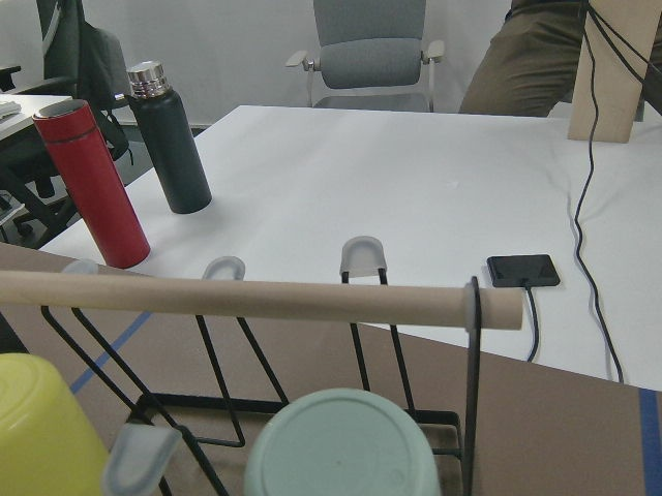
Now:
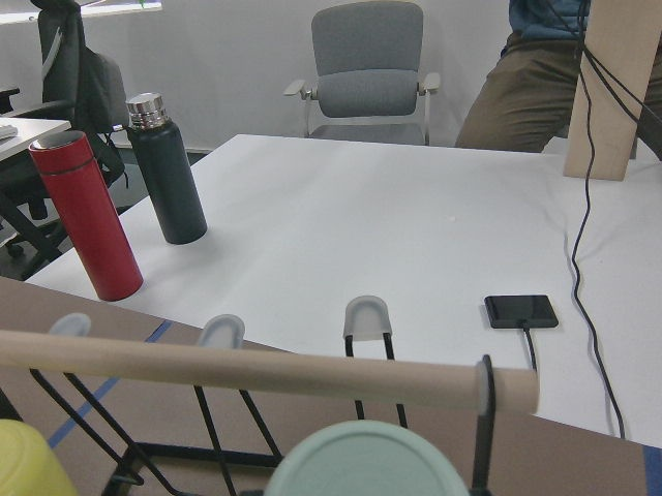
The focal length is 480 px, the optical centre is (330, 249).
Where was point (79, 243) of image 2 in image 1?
[85, 210]
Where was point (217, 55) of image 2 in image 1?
[218, 27]
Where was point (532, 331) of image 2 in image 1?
[533, 289]
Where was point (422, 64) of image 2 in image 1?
[426, 32]
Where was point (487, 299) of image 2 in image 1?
[489, 259]
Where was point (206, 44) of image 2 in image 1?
[206, 17]
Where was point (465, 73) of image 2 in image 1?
[471, 40]
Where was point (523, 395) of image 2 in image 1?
[509, 310]
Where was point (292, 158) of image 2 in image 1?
[294, 128]
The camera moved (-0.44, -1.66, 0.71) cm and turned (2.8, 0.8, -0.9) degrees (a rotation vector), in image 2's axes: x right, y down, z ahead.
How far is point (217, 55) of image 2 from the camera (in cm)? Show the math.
In image 1: (218, 27)
Lens distortion: small
Without the rotation = (218, 27) rotated by (-2.8, -0.8, 0.9) degrees = (217, 52)
Disparity in y = 52 − 55 = -3 px, too small to triangulate
Estimated depth ≈ 244.3 cm
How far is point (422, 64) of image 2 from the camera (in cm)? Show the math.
In image 1: (426, 32)
Lens distortion: small
Without the rotation = (426, 32) rotated by (-2.8, -0.8, 0.9) degrees = (420, 62)
Disparity in x = 420 − 422 = -2 px, too small to triangulate
Estimated depth ≈ 209.7 cm
